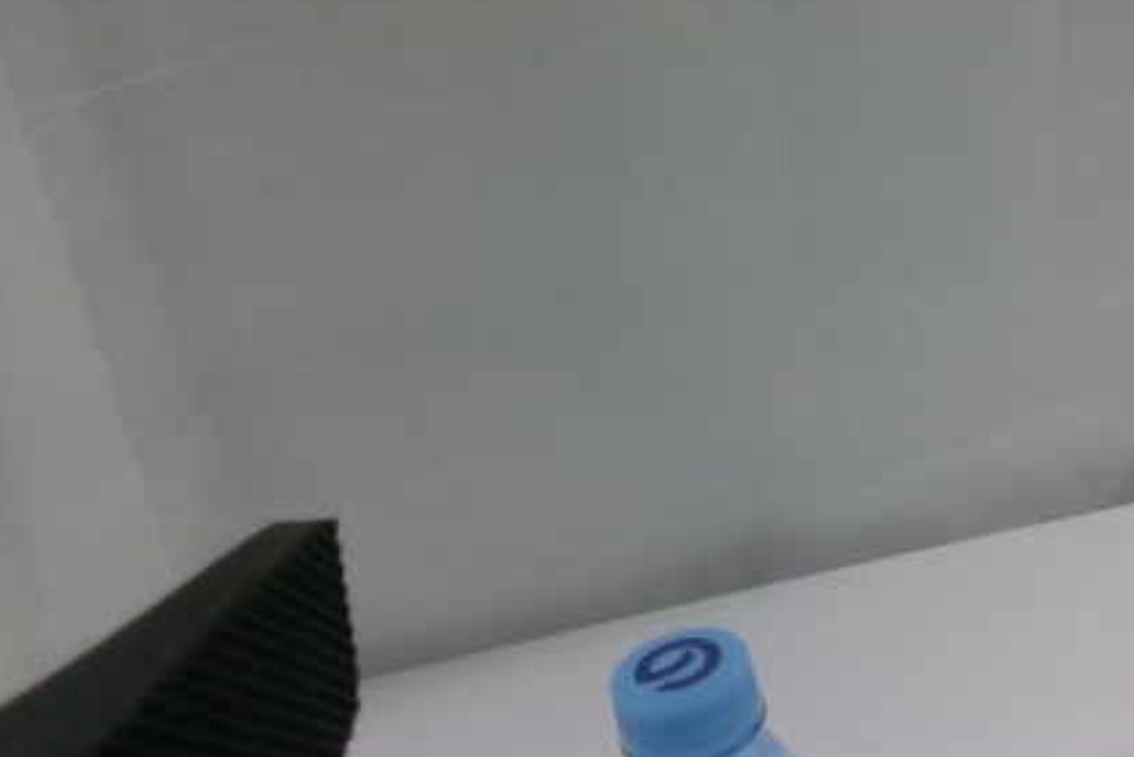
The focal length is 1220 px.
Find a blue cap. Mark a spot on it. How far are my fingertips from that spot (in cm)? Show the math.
Where the fingertips would meet: pixel (787, 611), depth ≈ 11.9 cm
Blue cap: pixel (671, 725), depth ≈ 26.4 cm
Forward = object depth - fingertip depth = 26.4 - 11.9 = 14.5 cm
Right of the fingertips ≈ -1.6 cm
Down from the fingertips ≈ 6.4 cm
Total distance = sqrt(forward^2 + right^2 + down^2) = sqrt(14.5^2 + (-1.6)^2 + 6.4^2) = 15.9 cm
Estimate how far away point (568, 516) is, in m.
0.616
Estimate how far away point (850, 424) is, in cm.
61.5
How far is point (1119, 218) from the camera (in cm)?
60.0
